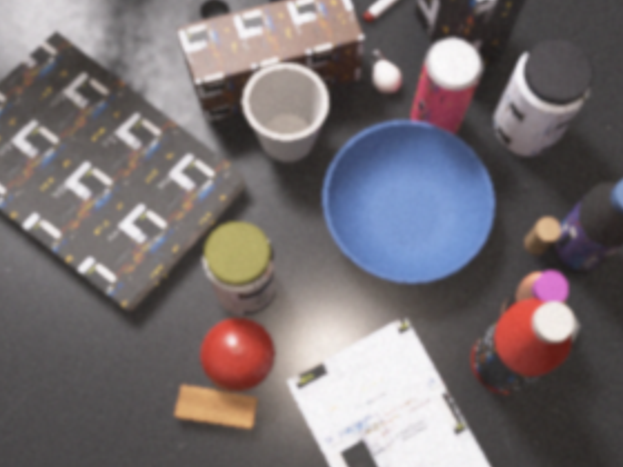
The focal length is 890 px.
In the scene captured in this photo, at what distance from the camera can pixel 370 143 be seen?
0.907 metres

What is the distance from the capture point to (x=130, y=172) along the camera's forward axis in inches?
35.45

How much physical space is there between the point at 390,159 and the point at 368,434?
11.12 inches

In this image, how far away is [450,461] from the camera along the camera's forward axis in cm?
82.0

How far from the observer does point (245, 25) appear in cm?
88.1

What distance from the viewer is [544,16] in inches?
39.00

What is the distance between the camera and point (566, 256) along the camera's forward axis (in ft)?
2.875

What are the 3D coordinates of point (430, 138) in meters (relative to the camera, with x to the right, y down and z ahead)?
(0.122, -0.098, 0.908)

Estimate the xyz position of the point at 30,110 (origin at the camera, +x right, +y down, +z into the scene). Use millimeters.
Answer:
(-273, -122, 919)

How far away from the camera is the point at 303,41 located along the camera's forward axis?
877 millimetres

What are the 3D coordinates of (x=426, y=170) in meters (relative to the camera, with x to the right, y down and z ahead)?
(0.120, -0.067, 0.924)

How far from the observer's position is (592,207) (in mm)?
788

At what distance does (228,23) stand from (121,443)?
409 millimetres

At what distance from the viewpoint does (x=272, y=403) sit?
0.862 m
